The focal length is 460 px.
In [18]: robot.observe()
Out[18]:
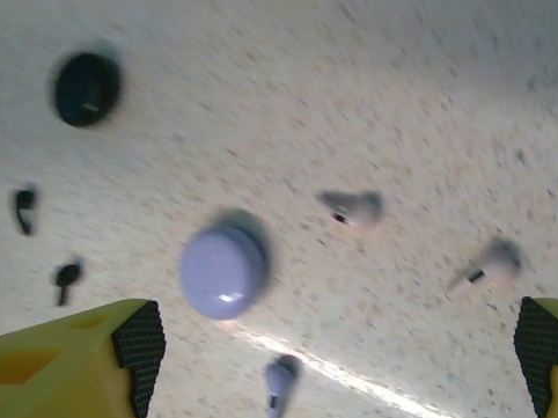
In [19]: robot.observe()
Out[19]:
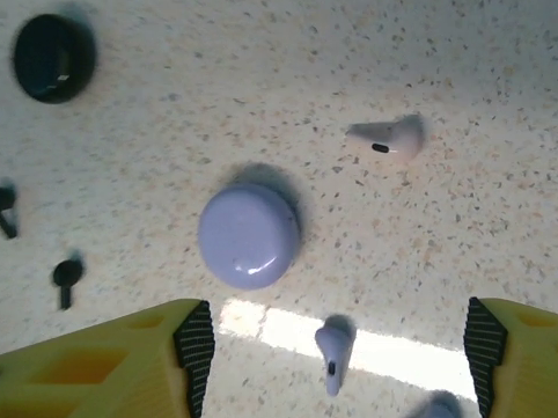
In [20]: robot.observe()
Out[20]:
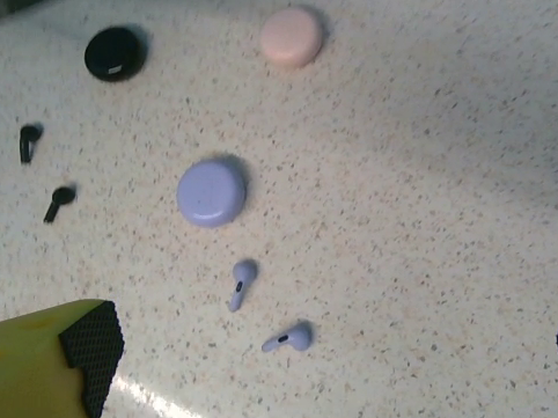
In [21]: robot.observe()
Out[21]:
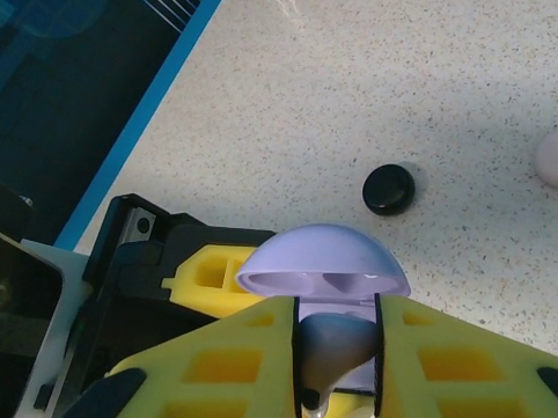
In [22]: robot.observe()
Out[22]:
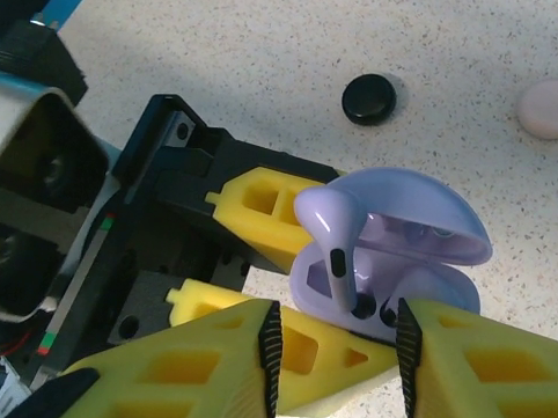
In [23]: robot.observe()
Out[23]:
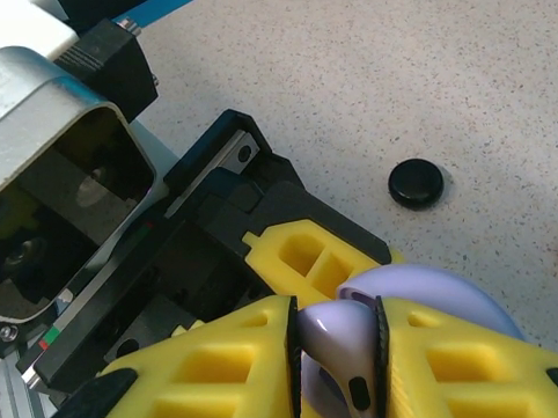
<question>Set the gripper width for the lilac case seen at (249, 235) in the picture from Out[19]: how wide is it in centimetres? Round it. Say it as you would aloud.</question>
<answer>five centimetres</answer>
